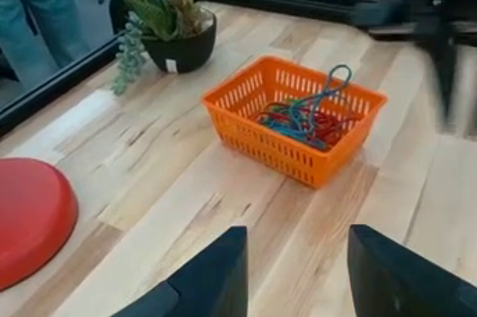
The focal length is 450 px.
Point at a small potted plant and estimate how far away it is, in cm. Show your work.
Pixel: (169, 31)
Edges: (122, 36), (214, 33)
Span in pixels = √((214 − 122)² + (36 − 33)²) = 92 px
True span ≈ 11.8 cm
Distance from the camera = focal length × true span ÷ span in pixels = 450 × 11.8 ÷ 92 = 57.7 cm
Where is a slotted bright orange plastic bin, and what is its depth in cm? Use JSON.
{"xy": [272, 80], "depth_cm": 51.4}
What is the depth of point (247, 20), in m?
0.717
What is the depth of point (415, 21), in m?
0.335
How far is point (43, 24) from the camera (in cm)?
189.9
